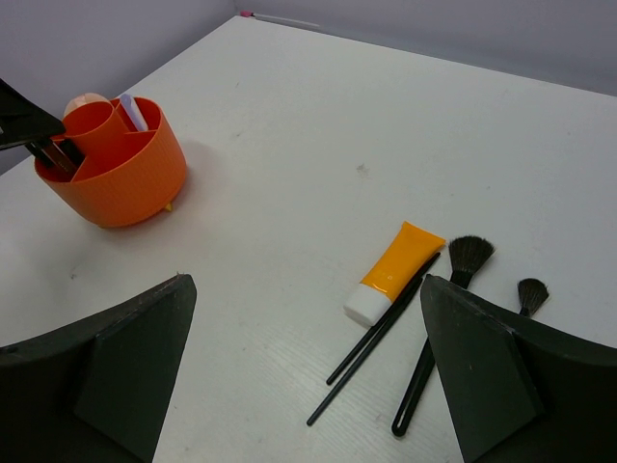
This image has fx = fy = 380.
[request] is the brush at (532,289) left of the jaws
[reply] no
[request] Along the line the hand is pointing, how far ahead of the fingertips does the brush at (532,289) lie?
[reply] 9.2 cm
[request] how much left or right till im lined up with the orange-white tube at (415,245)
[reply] 10.5 cm to the right
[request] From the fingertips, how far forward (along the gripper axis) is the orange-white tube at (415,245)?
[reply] 14.8 cm
